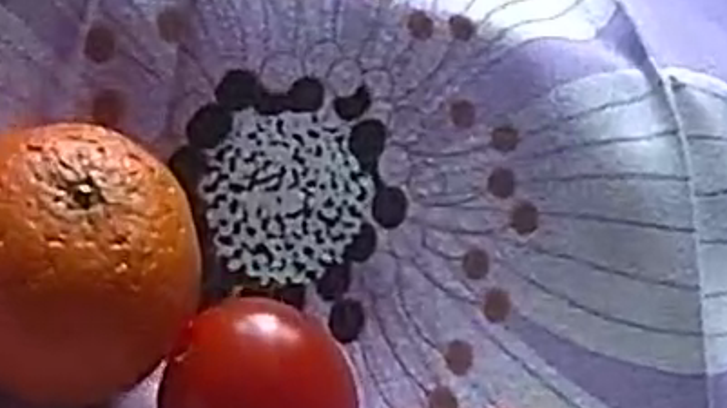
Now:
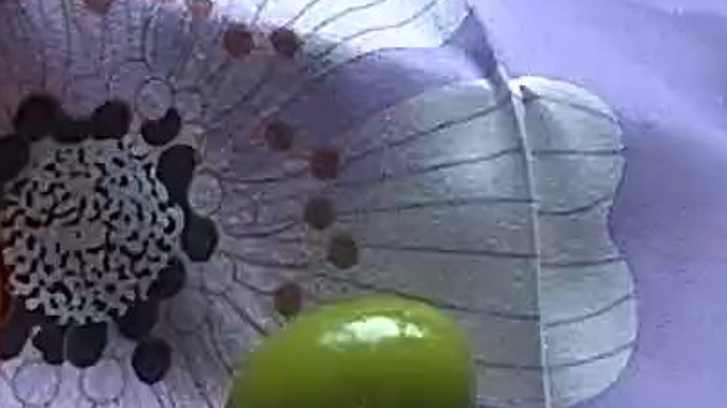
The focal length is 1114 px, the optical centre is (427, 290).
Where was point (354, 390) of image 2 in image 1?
moved
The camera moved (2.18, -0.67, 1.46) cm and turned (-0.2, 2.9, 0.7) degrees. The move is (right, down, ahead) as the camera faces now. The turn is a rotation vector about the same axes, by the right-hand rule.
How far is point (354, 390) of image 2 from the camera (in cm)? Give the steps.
Match in image 1: it moved, so can't triangulate
Depth by eye ≈ 17.3 cm
